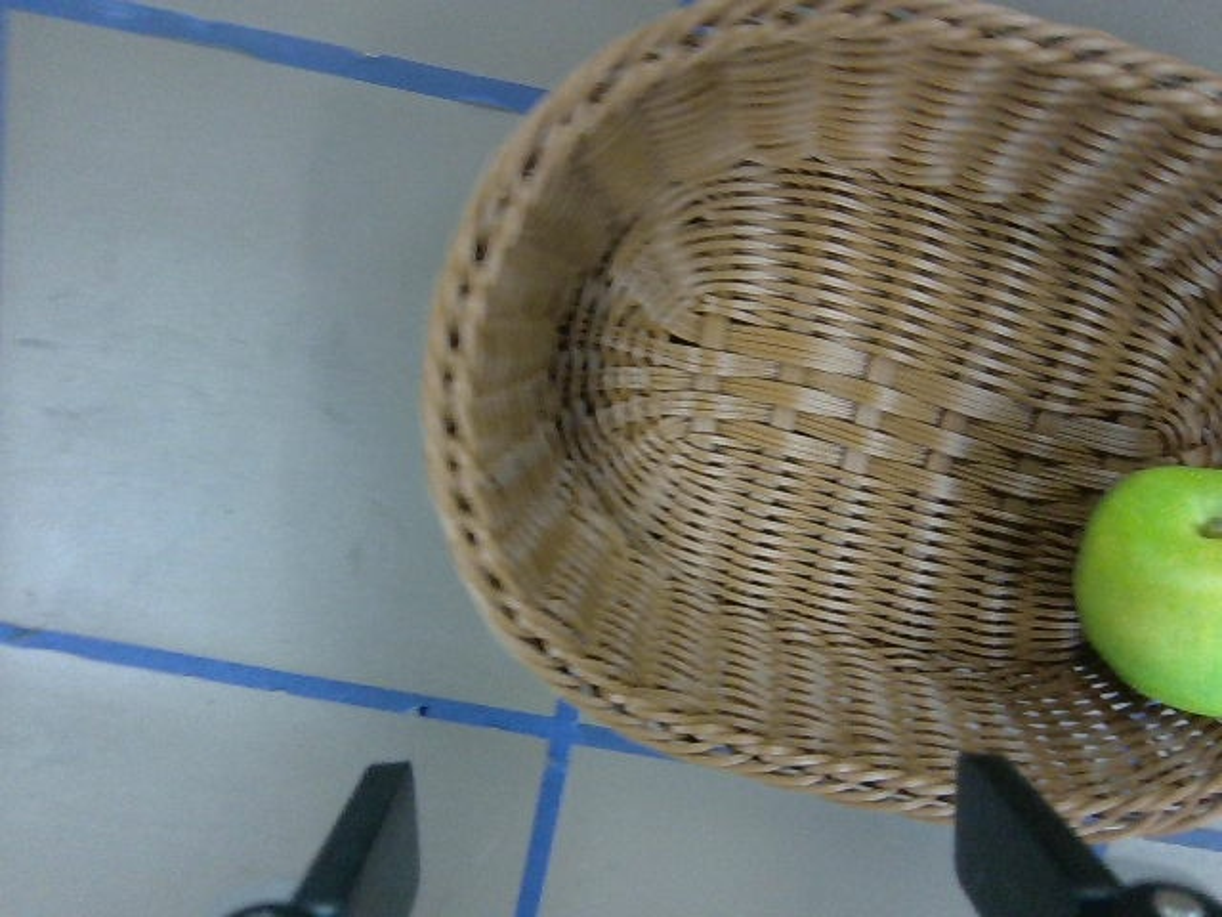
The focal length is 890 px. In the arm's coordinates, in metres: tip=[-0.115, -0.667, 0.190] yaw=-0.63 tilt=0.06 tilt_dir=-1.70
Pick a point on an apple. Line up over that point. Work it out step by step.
Apple: at (1148, 572)
Going straight down, the gripper lands at: (637, 545)
Gap right in the image ≈ 0.168 m
Gap up in the image ≈ -0.004 m
Image right, in the arm's axes = (cos(yaw), sin(yaw)) = (cos(-0.63), sin(-0.63)) = (0.808, -0.589)
Image up, in the arm's axes = (-sin(yaw), cos(yaw)) = (0.589, 0.808)
Move = gap right * image right + gap up * image up = 0.168 * (0.808, -0.589) + (-0.004) * (0.589, 0.808) = (0.133, -0.102) m
Goal = tip + move = (-0.115, -0.667) + (0.133, -0.102) = (0.018, -0.769) m
Distance to move = sqrt(0.133^2 + (-0.102)^2) = 0.168 m
Lined up already (within 0.02 m)? 0.168 >= 0.02, so no
